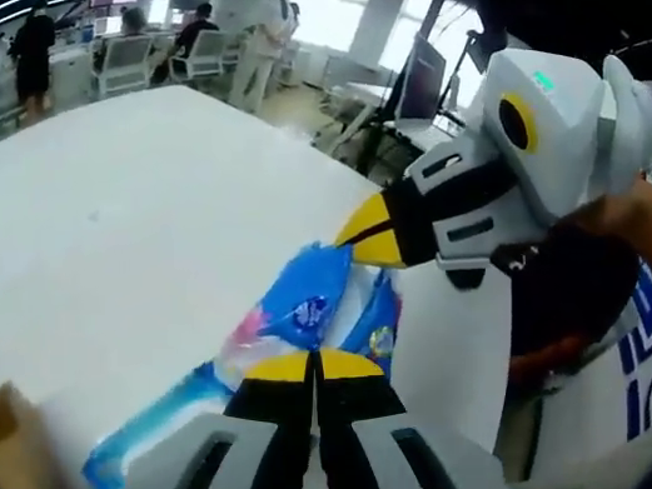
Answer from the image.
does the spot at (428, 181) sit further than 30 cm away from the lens no
